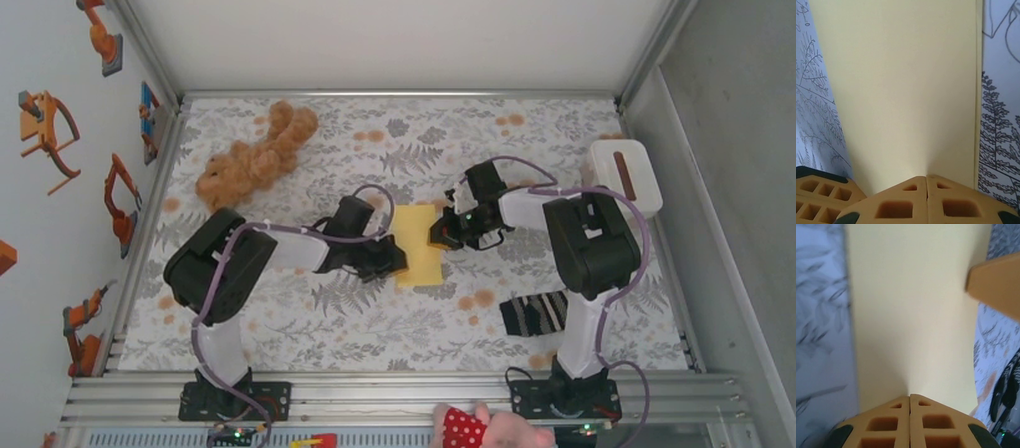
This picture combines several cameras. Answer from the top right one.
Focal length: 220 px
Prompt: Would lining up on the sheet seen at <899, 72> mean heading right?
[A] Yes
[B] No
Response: B

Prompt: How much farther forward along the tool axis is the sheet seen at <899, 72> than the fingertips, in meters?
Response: 0.012 meters

